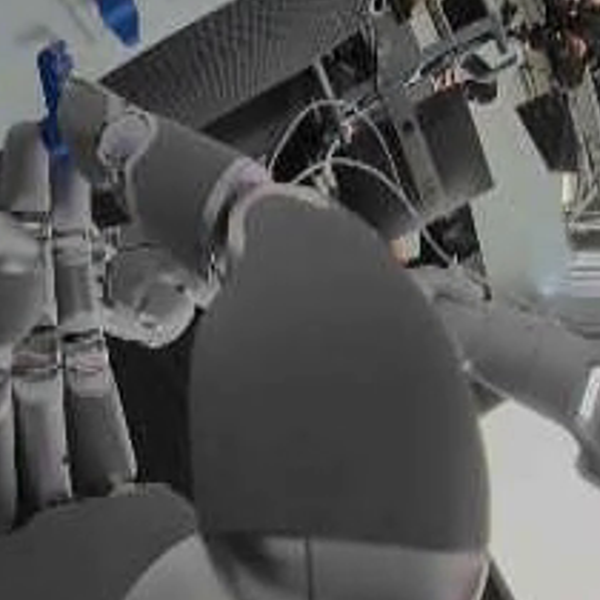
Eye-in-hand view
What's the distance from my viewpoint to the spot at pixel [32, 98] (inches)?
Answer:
9.2 inches.
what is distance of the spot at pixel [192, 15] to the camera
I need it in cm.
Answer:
28.1 centimeters.
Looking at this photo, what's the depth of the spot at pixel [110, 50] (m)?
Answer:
0.250 meters.
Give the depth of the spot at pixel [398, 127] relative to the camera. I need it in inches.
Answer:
45.2 inches.
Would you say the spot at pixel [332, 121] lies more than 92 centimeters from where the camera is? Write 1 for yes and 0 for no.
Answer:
1
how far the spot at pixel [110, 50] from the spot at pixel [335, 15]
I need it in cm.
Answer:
34.2 centimeters.
